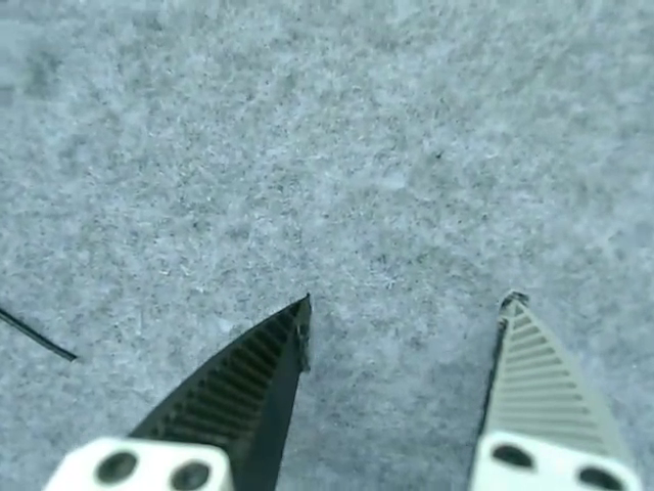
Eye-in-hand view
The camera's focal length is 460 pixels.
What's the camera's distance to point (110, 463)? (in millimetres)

73 mm

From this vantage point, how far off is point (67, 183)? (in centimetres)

13.1 cm

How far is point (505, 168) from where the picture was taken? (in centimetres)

11.7 cm

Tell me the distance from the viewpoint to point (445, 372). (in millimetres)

133 mm

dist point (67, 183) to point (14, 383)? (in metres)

0.072 m

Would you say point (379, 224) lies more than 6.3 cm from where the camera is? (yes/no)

yes

